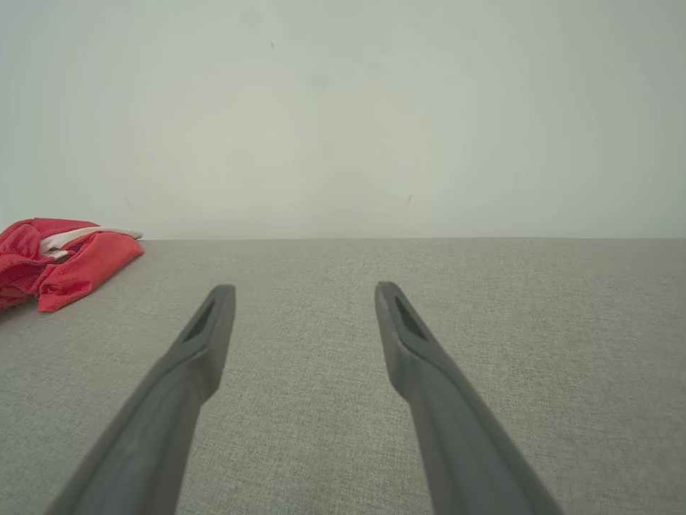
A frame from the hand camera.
Relative to the camera, point (385, 124) sits at a depth of 53.0 cm.
Relative to the camera, point (121, 271) sits at a depth of 43.4 cm.
Relative to the camera, point (364, 275) sits at a depth of 34.5 cm.
Relative to the camera, point (506, 124) sits at a depth of 48.8 cm.
Relative to the camera, point (634, 263) sits at a depth of 31.2 cm.
Relative to the camera, point (160, 221) sits at a depth of 72.9 cm.
